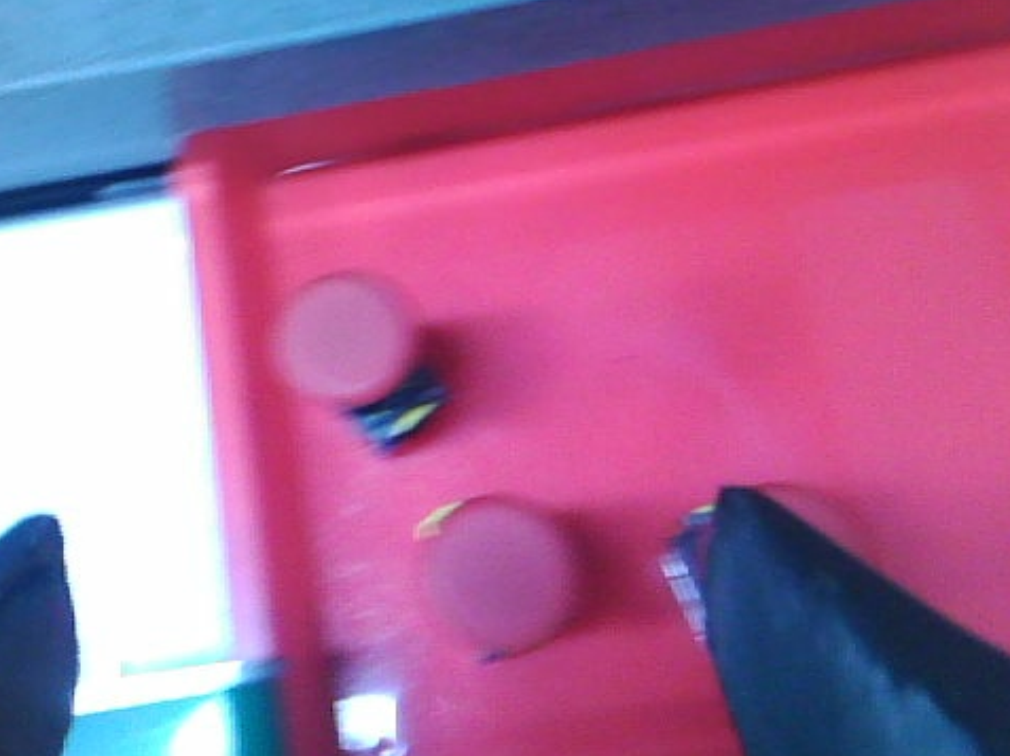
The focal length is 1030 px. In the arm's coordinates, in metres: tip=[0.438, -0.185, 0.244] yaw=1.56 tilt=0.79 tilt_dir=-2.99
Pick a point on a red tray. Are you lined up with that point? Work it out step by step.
Red tray: at (788, 280)
Where the gripper would land, going straight down: (513, 692)
Offset right in the image ≈ 0.102 m
Offset up in the image ≈ 0.125 m
Image right, in the arm's axes = (cos(yaw), sin(yaw)) = (cos(1.56), sin(1.56)) = (0.011, 1.000)
Image up, in the arm's axes = (-sin(yaw), cos(yaw)) = (-1.000, 0.011)
Move = offset right × image right + offset up × image up = 0.102 × (0.011, 1.000) + 0.125 × (-1.000, 0.011) = (-0.124, 0.103) m
Goal = tip + move = (0.438, -0.185) + (-0.124, 0.103) = (0.314, -0.082) m
Length of the move = √((-0.124)² + 0.103²) = 0.161 m
Lined up (within 0.02 m)? 0.161 ≥ 0.02, so no
